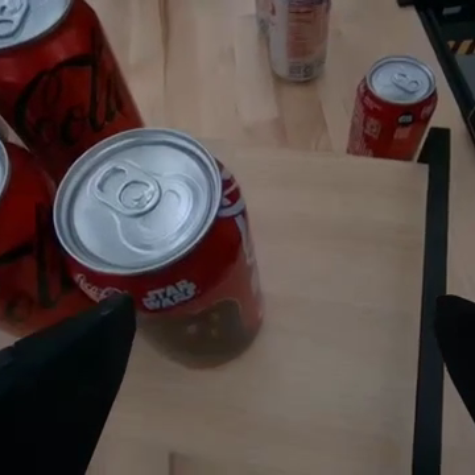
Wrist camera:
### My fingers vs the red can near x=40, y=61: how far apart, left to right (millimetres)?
Close to 101mm to the left.

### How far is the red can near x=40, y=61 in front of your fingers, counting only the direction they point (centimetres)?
Around 10.1cm to go.

